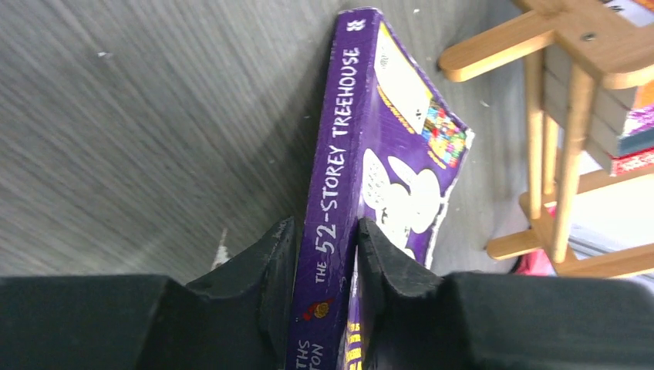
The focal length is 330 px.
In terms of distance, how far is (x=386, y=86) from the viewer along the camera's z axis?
0.574 ft

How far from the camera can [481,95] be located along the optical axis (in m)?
0.319

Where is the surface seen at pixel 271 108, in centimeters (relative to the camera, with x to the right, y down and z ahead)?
(-2.6, -3.7, 15.7)

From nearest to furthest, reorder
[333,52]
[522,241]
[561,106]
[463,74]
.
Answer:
1. [333,52]
2. [463,74]
3. [561,106]
4. [522,241]

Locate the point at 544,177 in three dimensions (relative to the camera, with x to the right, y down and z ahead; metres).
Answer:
(0.302, -0.013, 0.458)

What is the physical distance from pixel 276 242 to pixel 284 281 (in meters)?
0.016

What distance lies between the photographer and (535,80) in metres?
0.280

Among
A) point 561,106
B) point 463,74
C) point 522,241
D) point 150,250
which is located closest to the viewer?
point 150,250

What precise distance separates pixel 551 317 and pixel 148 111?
0.131 m

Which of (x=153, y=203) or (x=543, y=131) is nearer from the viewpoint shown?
(x=153, y=203)

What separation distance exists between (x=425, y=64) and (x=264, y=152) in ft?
0.467

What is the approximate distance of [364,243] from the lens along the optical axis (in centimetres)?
11.2

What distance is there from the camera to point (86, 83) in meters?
0.106

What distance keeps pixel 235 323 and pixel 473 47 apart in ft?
0.824

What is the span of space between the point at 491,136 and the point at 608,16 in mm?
178

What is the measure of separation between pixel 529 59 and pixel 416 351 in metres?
0.293

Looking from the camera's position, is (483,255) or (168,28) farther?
(483,255)

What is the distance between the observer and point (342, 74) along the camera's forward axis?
0.500 ft

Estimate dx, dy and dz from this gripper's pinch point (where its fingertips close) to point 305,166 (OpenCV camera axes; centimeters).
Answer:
(-1.0, -2.9, 3.5)

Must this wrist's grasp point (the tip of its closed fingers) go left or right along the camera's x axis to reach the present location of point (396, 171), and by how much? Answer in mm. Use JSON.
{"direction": "right", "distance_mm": 43}

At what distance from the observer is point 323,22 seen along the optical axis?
0.536 ft

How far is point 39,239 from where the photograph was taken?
110 millimetres

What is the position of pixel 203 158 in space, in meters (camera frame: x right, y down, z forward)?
(-0.052, -0.012, 0.141)

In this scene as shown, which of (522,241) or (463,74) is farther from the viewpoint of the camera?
(522,241)

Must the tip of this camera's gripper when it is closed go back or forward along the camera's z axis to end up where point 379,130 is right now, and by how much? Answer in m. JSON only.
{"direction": "forward", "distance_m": 0.025}

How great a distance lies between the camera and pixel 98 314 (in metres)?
0.032

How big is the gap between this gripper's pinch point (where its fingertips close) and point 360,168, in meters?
0.033
